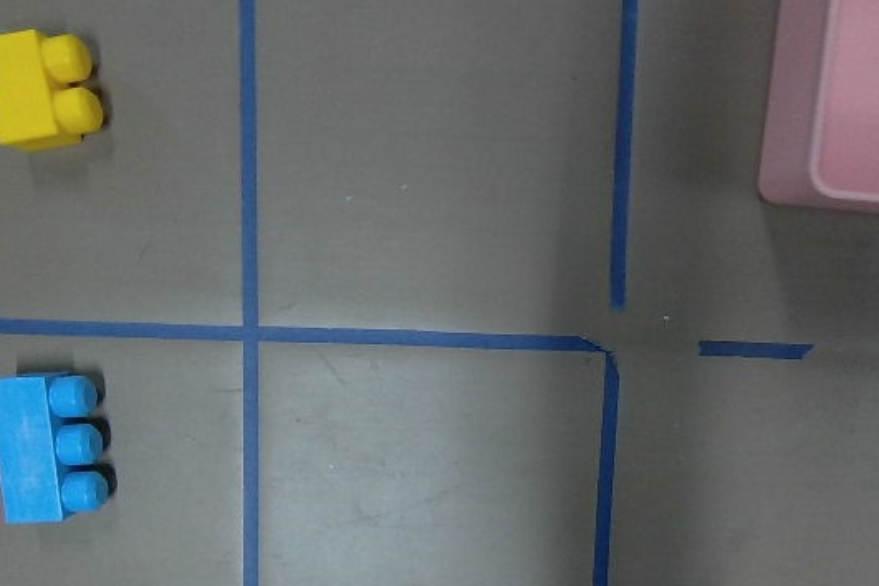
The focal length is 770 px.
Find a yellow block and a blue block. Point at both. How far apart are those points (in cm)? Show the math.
Yellow block: at (32, 68), depth ≈ 45.8 cm
Blue block: at (47, 447), depth ≈ 48.8 cm
Offset in the image plane ≈ 23.0 cm
Depth offset = 48.8 − 45.8 = 3.0 cm
Distance = √(offset in the image plane² + depth offset²) = √(23.0² + 3.0²) = 23.2 cm
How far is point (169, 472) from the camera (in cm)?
52.2
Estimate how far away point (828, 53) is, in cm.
39.1
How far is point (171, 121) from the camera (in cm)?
49.0
